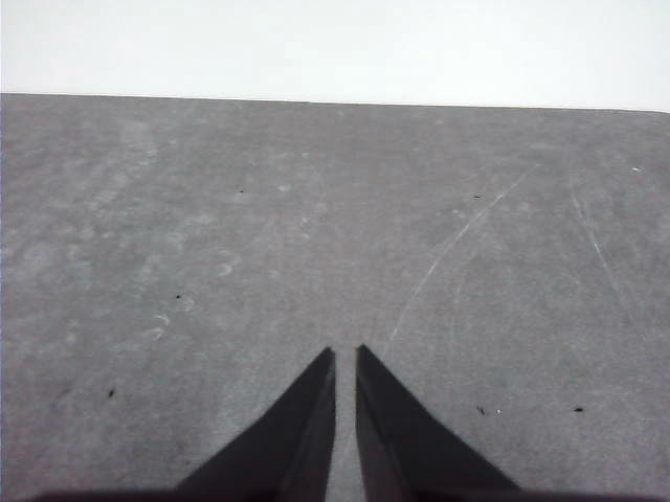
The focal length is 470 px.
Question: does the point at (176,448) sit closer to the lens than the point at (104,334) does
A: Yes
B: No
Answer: A

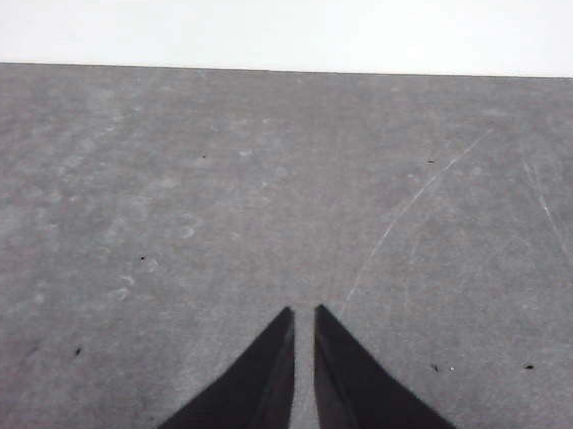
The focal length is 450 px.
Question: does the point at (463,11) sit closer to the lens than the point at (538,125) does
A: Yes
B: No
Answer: B

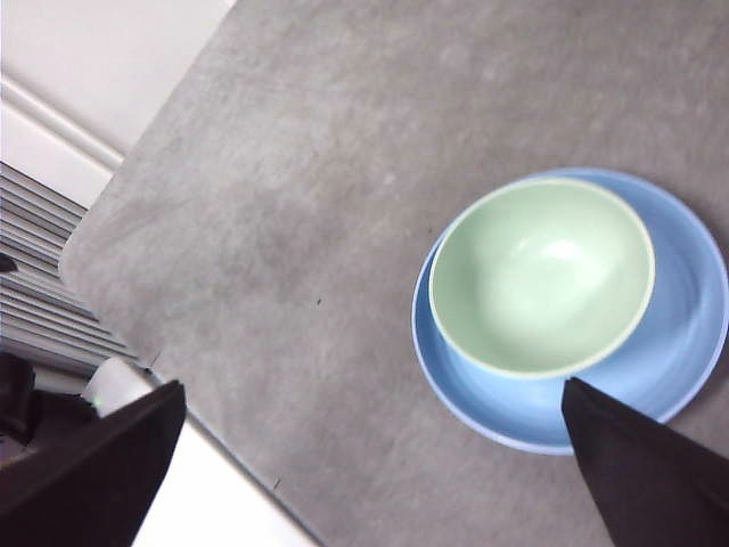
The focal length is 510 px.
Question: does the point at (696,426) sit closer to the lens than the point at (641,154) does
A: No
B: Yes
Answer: B

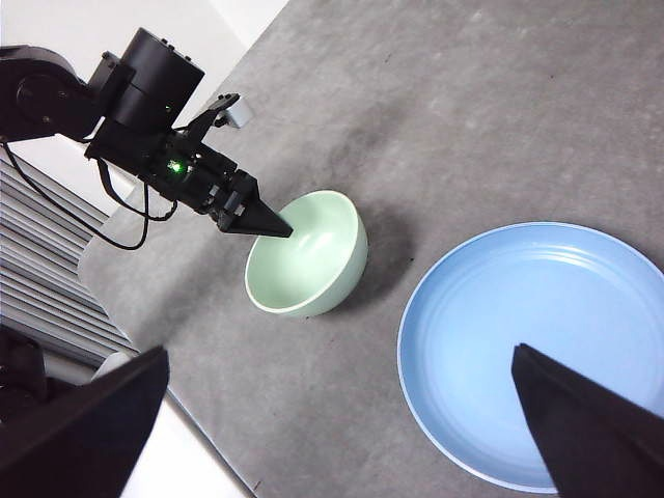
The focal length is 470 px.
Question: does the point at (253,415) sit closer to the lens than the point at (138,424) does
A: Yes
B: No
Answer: B

